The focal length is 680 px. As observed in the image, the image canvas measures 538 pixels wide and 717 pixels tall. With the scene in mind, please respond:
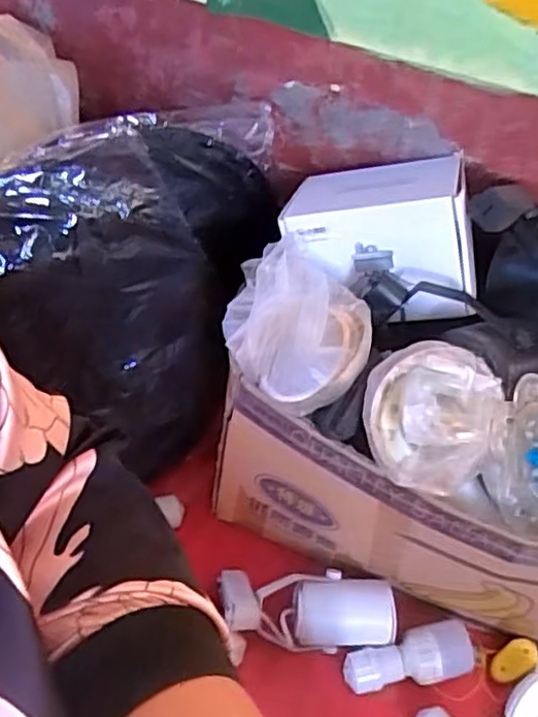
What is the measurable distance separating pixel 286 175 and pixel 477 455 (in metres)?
0.45

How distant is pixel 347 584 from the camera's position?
0.80 meters

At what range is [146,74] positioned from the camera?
904 millimetres

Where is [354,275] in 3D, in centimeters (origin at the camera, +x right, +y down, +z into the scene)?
(9.4, -9.1, 74.2)

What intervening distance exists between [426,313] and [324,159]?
253mm

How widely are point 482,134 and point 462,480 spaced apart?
1.229 feet

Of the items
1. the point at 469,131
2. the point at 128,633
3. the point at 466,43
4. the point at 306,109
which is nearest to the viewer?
the point at 128,633

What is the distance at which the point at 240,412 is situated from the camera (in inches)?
29.45

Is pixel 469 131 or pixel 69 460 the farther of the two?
pixel 469 131

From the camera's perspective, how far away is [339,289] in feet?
2.28

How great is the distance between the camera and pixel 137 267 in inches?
31.23

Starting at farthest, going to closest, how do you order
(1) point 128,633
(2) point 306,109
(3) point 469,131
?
(2) point 306,109 → (3) point 469,131 → (1) point 128,633

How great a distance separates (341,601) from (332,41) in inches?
24.90

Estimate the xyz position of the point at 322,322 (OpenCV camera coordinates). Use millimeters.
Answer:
(52, -35, 659)

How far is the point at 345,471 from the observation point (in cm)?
69.4

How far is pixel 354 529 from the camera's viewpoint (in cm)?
77.0

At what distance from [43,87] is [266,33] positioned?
306 millimetres

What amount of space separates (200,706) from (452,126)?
66.4 centimetres

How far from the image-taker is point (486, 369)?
639mm

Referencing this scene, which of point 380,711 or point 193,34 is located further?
point 193,34

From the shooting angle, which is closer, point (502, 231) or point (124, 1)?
point (502, 231)

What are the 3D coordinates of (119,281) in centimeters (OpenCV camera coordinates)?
(-17.3, -9.0, 78.9)

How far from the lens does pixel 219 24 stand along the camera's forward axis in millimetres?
799
